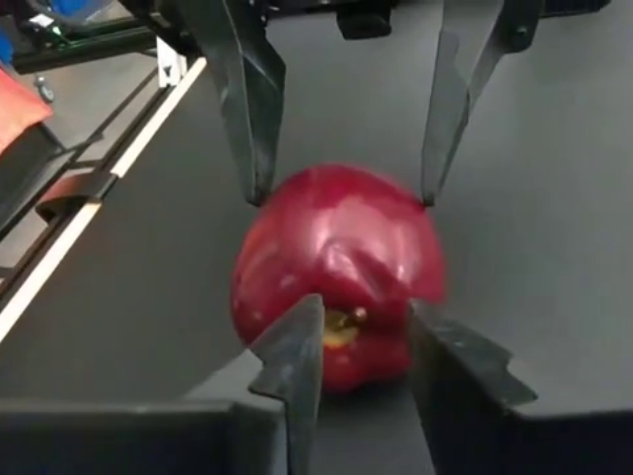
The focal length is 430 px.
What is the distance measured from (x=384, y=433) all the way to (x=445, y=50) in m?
0.125

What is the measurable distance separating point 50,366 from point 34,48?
0.508 meters

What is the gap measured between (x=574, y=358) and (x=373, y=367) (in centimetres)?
7.4

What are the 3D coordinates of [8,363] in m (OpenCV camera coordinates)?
(-0.149, 0.061, 0.210)

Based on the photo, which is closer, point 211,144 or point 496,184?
point 496,184

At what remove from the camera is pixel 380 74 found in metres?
0.321

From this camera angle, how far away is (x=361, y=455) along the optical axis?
0.461ft

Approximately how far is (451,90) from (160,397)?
15.9cm

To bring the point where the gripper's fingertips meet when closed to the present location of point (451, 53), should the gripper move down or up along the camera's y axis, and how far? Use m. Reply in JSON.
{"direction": "up", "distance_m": 0.075}

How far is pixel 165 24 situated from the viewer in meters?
0.176

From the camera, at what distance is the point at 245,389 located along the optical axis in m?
0.062

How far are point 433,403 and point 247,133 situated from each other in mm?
109

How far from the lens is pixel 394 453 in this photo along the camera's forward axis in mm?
139

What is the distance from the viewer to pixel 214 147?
307mm

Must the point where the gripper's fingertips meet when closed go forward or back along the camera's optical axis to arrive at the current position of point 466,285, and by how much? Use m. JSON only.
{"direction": "forward", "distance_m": 0.066}

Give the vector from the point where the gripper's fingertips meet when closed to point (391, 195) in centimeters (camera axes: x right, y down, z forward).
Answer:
(1.0, -3.2, 2.9)

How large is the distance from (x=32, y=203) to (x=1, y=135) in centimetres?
37.0

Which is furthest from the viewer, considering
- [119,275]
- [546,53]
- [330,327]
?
[546,53]

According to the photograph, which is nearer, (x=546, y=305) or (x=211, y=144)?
(x=546, y=305)

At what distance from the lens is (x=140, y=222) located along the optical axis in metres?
0.265

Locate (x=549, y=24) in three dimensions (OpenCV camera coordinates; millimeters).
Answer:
(172, -158, 311)

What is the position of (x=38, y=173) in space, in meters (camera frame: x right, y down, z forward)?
(-1.529, -0.352, 2.393)

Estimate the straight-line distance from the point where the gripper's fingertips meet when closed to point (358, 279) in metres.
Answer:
0.012

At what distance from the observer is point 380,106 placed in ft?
0.949

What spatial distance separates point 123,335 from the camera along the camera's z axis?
20.4 centimetres

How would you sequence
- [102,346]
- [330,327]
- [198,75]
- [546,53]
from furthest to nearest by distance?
1. [198,75]
2. [546,53]
3. [102,346]
4. [330,327]

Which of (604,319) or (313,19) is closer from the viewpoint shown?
(604,319)
